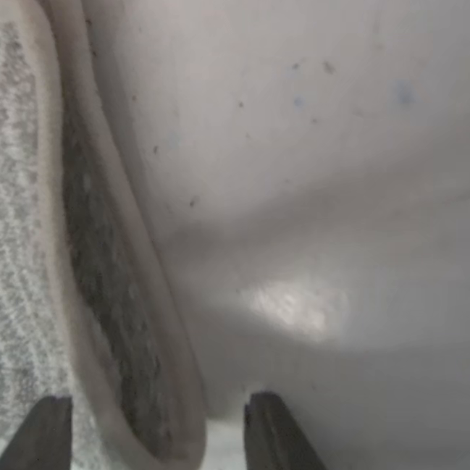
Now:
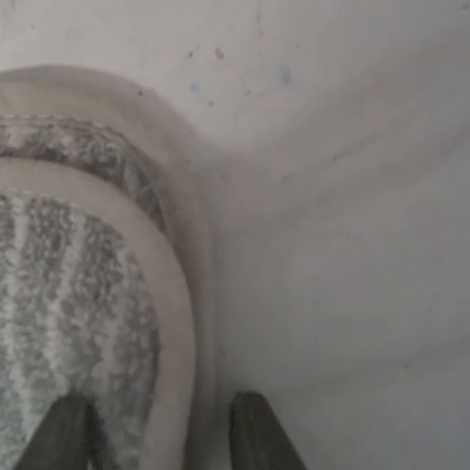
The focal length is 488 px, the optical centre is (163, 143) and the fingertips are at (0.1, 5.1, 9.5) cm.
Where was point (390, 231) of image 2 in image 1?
out of view
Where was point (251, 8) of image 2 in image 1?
[367, 19]
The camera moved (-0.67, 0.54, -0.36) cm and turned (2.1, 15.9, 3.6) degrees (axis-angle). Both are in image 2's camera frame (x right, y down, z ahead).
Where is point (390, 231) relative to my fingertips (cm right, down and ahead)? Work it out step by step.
In image 1: out of view, so can't triangulate
Depth ≈ 8.1 cm
Right of the camera = (x − centre x) × depth ÷ focal length = (390 − 163) × 8.1 ÷ 488 = 3.8 cm
Down from the camera = (y − centre y) × depth ÷ focal length = (231 − 143) × 8.1 ÷ 488 = 1.5 cm
Offset = (right, down, depth) − fingertips = (3.8, 1.5, 8.1) − (0.1, 5.1, 9.5) = (3.7, -3.6, -1.4) cm
Is that point where the fingertips would close? no
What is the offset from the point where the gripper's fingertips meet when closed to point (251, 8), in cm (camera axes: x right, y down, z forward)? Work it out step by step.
In image 1: (367, 19)
Lens distortion: small
With the camera's turn undone = (367, 19) rotated by (-2.1, -15.9, -3.6) degrees = (213, 38)
Parallax in x = 213 − 251 = -38 px
Pixels from centre = 213 − 163 = 50 px
Depth = (focal length × move right − pixels from centre × move ahead) ÷ parallax = (488 × (-0.67) − 50 × (-0.36)) ÷ (-38) = (-326.96 − (-18)) ÷ (-38) = -308.96 ÷ (-38) = 8.1 cm
Right of the camera ≈ 1.5 cm
Down from the camera ≈ -2.1 cm
Offset = (right, down, depth) − fingertips = (1.5, -2.1, 8.1) − (0.1, 5.1, 9.5) = (1.4, -7.2, -1.4) cm
Is that point where the fingertips would close? no
